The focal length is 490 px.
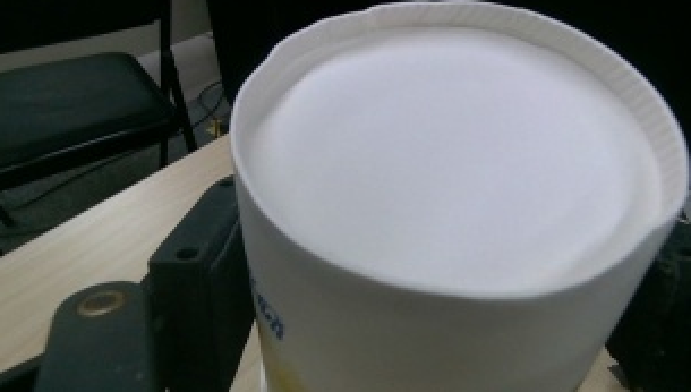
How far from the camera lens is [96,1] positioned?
85.9 centimetres

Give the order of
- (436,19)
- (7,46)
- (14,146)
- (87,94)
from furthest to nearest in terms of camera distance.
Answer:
(87,94) > (14,146) > (7,46) > (436,19)

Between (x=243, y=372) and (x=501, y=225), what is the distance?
317 millimetres

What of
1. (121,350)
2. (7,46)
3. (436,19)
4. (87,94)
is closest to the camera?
(121,350)

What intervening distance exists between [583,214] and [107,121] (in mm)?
1069

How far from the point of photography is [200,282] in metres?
0.070

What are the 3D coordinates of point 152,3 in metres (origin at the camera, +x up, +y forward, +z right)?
(0.360, 0.914, -0.359)

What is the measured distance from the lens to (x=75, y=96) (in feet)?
3.466

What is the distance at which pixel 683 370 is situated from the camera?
72mm

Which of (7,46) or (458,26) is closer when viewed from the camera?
(458,26)

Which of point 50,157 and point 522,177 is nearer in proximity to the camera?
point 522,177

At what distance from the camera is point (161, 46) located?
1.014 meters

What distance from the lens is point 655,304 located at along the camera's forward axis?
70 mm

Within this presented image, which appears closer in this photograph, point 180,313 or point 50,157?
point 180,313

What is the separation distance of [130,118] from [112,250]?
662mm

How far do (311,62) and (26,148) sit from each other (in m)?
1.035

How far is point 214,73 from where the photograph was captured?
1852mm

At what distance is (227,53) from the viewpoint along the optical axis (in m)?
1.500

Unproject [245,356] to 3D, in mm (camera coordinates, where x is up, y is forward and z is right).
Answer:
(-111, 349, -68)

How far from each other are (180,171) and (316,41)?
1.498ft

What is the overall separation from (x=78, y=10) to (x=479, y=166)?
0.973m

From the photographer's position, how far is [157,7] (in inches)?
36.41

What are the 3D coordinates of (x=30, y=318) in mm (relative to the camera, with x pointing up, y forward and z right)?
(-89, 372, -229)
